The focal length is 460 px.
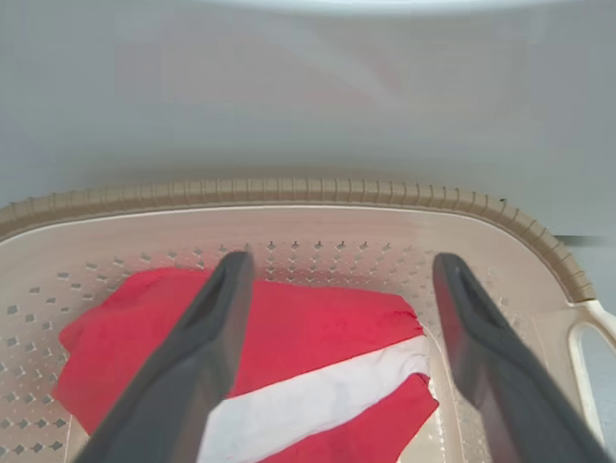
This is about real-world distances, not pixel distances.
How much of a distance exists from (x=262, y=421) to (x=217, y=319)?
0.12 metres

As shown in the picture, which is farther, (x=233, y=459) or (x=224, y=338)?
(x=233, y=459)

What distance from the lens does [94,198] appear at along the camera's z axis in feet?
0.58

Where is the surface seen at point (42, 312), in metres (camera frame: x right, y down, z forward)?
(-0.124, 0.038, 0.224)

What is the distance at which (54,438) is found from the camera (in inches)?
9.99

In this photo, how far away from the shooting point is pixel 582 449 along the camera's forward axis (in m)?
0.06

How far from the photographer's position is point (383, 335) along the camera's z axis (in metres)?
0.22

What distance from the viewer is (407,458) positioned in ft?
0.89

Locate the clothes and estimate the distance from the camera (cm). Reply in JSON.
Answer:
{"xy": [316, 405], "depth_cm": 19.8}

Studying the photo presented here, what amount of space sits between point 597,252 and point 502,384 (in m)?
0.34

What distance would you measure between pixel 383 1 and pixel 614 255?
1.063 feet

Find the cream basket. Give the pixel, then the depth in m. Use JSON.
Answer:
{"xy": [222, 191], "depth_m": 0.185}

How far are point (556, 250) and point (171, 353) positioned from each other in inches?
6.23

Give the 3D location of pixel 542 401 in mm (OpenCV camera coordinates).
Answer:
(32, 24, 61)

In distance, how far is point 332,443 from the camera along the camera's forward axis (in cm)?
19.8

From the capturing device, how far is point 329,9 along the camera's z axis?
0.12 metres

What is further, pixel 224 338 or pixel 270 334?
pixel 270 334

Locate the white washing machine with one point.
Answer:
(352, 97)

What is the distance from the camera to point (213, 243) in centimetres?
21.4

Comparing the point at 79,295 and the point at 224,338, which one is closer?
the point at 224,338
